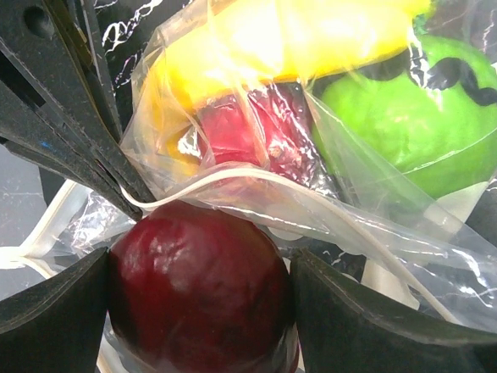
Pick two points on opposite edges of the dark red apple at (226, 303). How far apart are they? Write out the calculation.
True size ≈ 6.5 cm
Endpoints: (108, 303), (293, 303)
Size in pixels = 293 − 108 = 185 px
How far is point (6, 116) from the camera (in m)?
0.121
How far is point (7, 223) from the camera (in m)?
0.491
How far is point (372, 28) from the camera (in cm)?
13.8
